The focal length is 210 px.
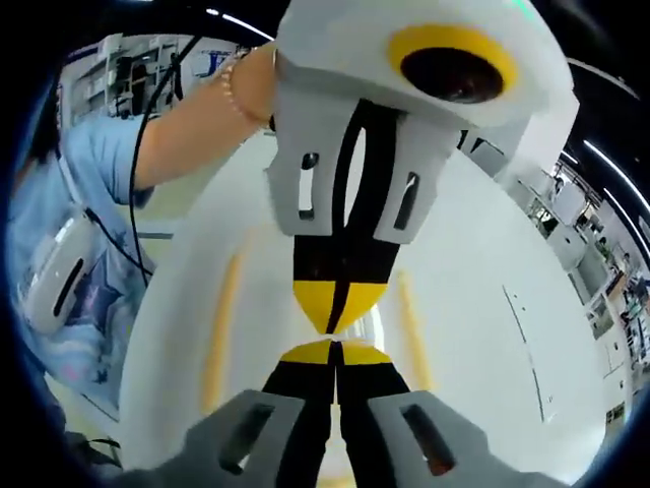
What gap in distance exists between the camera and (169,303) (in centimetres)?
17.3

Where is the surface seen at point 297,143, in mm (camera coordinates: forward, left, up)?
(72, 15, 39)

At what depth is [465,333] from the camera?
231mm

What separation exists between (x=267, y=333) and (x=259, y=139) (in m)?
0.520

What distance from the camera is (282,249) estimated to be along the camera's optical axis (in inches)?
10.40

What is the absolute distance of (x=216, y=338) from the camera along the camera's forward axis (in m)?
0.168

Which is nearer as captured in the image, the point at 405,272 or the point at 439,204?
the point at 405,272

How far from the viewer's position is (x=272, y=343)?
0.182 meters

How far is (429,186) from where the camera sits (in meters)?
0.090

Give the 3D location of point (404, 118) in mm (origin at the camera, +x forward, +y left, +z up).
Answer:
(73, -28, 53)

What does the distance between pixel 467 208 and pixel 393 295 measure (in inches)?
16.41

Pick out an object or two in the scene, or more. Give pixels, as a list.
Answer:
- long white table (569, 346)

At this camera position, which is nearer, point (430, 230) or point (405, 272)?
point (405, 272)

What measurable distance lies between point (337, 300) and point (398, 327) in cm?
14.3

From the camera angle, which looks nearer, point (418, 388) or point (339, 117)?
point (339, 117)

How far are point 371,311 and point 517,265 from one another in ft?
1.405

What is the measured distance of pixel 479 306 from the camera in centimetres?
26.9

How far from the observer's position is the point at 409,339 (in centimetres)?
21.5
